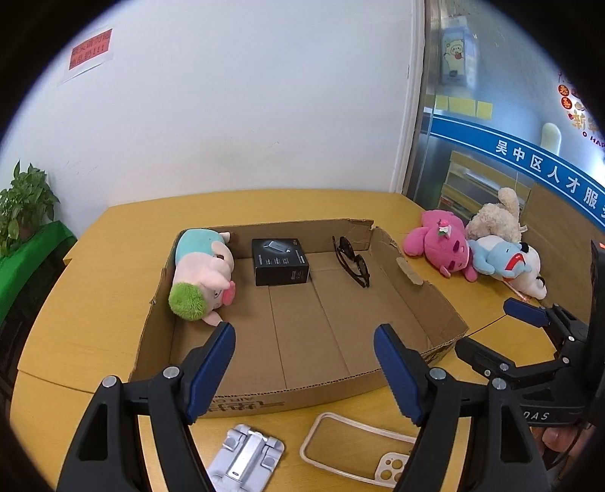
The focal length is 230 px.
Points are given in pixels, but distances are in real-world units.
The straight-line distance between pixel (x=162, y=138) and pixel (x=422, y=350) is 993 mm.
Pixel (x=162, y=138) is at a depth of 652 mm.
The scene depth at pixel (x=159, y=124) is 617 mm.
